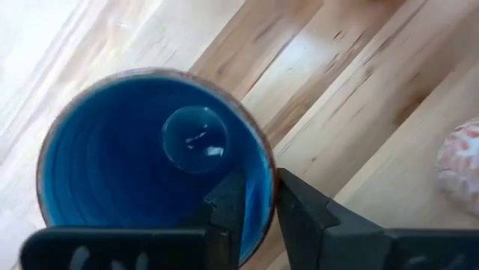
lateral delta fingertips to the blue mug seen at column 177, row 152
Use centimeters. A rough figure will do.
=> left 6 cm
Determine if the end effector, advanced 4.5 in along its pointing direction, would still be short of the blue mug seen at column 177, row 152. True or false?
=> false
